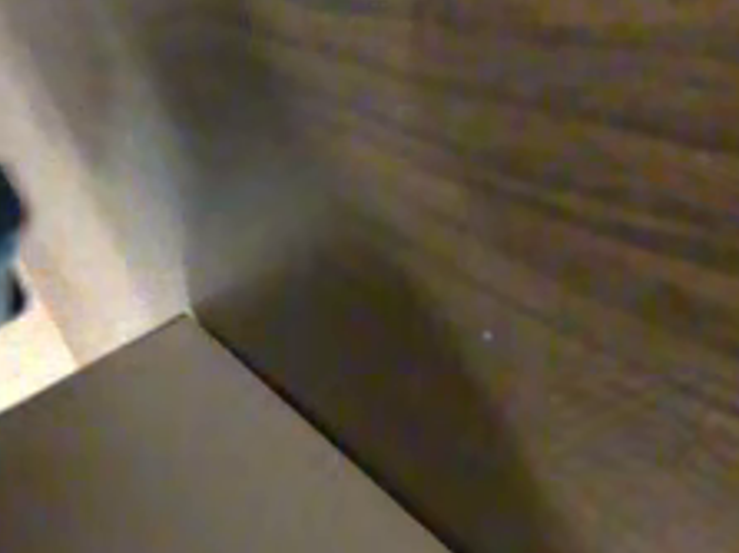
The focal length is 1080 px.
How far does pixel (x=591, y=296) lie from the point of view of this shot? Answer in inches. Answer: That's 4 inches.
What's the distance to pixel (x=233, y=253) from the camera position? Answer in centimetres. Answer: I'd say 22 centimetres.
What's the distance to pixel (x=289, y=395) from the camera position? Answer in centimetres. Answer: I'd estimate 23 centimetres.
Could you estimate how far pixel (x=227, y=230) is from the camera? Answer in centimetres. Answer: Close to 21 centimetres.
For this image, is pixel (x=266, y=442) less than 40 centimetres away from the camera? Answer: Yes.
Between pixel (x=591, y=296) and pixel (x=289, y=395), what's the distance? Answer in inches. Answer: Approximately 5 inches.
